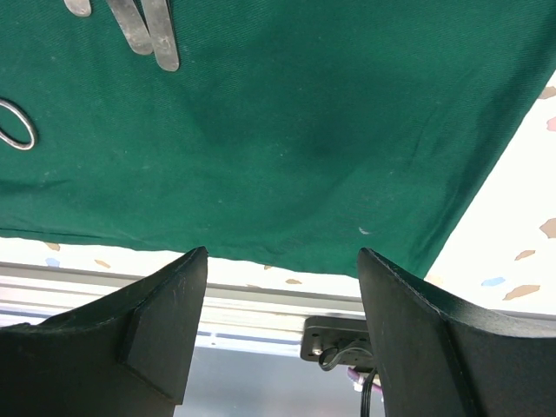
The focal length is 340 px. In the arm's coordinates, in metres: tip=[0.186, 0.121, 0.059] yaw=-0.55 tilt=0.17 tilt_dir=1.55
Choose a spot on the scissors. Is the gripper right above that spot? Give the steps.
Scissors: pixel (22, 147)
Spot straight below the gripper: (290, 185)
Gap right in the image ≈ -0.144 m
Gap up in the image ≈ 0.020 m
Image right, in the arm's axes = (cos(yaw), sin(yaw)) = (cos(-0.55), sin(-0.55)) = (0.853, -0.523)
Image up, in the arm's axes = (-sin(yaw), cos(yaw)) = (0.523, 0.853)
Move = gap right × image right + gap up × image up = -0.144 × (0.853, -0.523) + 0.020 × (0.523, 0.853) = (-0.112, 0.092) m
Target = tip + move = (0.186, 0.121) + (-0.112, 0.092) = (0.074, 0.213) m
Length of the move = √((-0.112)² + 0.092²) = 0.145 m
Lined up (within 0.02 m)? 0.145 ≥ 0.02, so no
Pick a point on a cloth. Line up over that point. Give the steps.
Cloth: pixel (317, 130)
Spot straight below the gripper: (290, 185)
Gap right in the image ≈ 0.013 m
Gap up in the image ≈ 0.034 m
Image right, in the arm's axes = (cos(yaw), sin(yaw)) = (cos(-0.55), sin(-0.55)) = (0.853, -0.523)
Image up, in the arm's axes = (-sin(yaw), cos(yaw)) = (0.523, 0.853)
Move = gap right × image right + gap up × image up = 0.013 × (0.853, -0.523) + 0.034 × (0.523, 0.853) = (0.029, 0.022) m
Target = tip + move = (0.186, 0.121) + (0.029, 0.022) = (0.215, 0.143) m
Length of the move = √(0.029² + 0.022²) = 0.036 m
Already lined up (within 0.02 m)? 0.036 ≥ 0.02, so no
